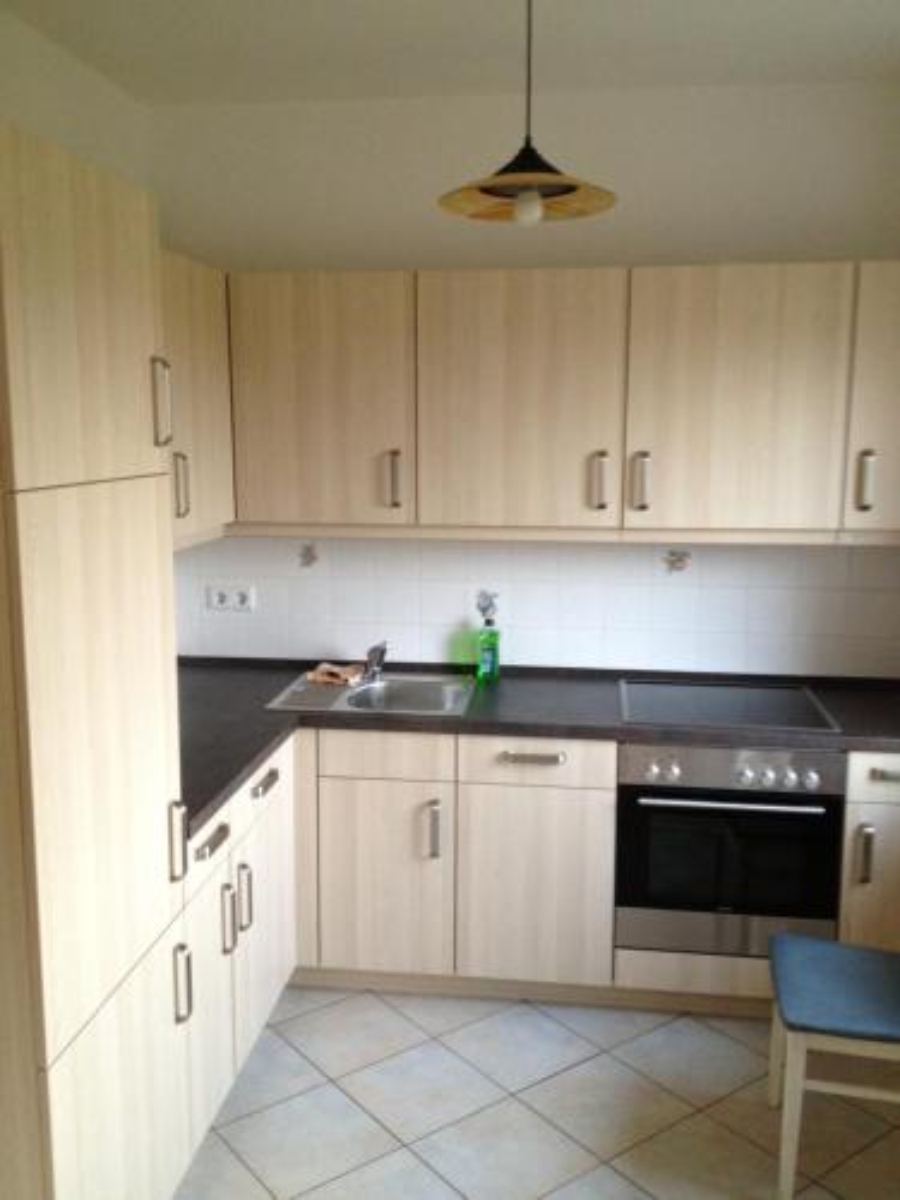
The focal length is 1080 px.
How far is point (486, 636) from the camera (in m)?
3.508
